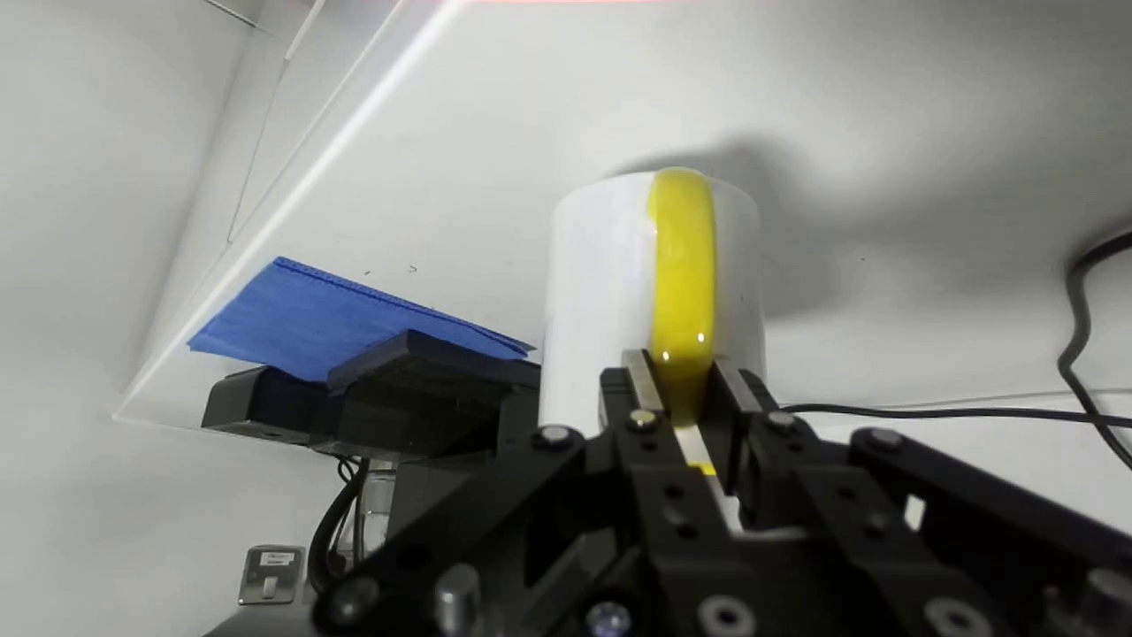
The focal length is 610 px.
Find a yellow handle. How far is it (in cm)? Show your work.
Position in the image: (682, 206)
Edges: (681, 169), (683, 424)
Size in pixels = sqrt((683 - 681)^2 + (424 - 169)^2) = 255 px
Physical size ≈ 7.3 cm
Depth = focal length * physical size / size in pixels = 610 * 7.3 / 255 = 17.5 cm
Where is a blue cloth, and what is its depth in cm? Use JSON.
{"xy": [304, 319], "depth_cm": 45.3}
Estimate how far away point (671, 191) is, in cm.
17.0
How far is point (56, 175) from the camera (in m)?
0.932
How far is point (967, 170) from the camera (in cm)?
24.2
